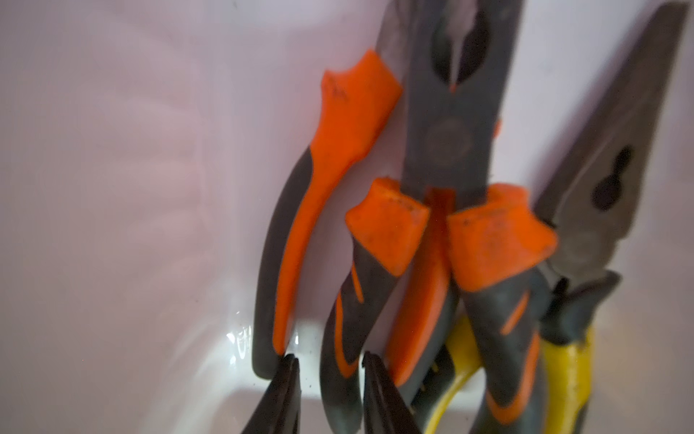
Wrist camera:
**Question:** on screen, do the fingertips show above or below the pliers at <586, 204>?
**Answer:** below

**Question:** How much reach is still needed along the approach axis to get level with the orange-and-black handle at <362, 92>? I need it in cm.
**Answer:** 0.5 cm

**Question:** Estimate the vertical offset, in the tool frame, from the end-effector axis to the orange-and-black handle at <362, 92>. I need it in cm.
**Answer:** 8.8 cm up

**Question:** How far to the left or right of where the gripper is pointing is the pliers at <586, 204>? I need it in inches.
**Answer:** 2.8 in to the right

